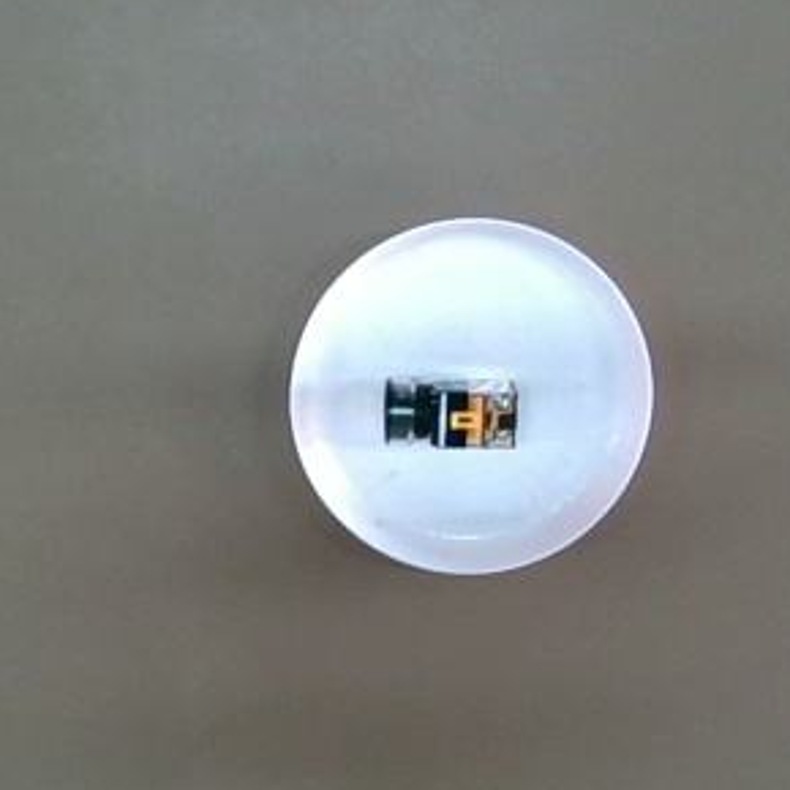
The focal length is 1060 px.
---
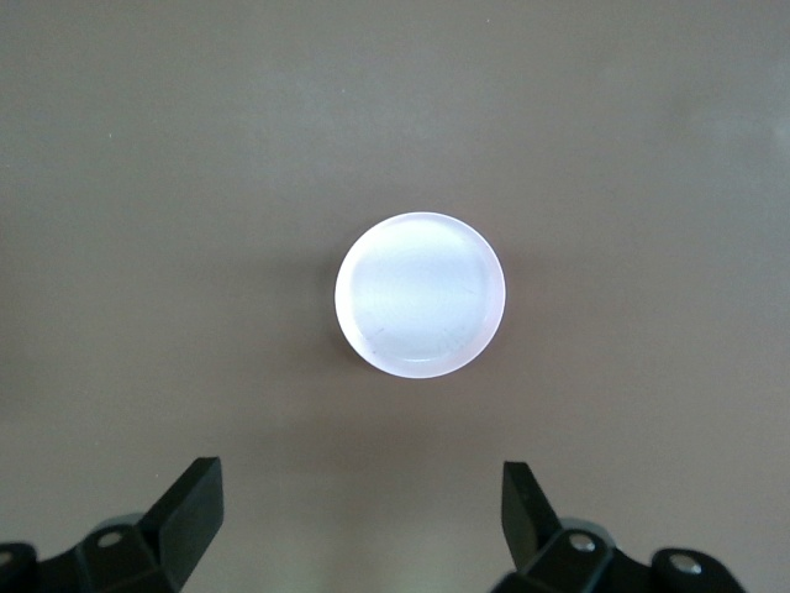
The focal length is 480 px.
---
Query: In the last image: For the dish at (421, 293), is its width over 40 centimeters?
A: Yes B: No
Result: B
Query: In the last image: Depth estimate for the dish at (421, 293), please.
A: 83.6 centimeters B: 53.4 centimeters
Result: B
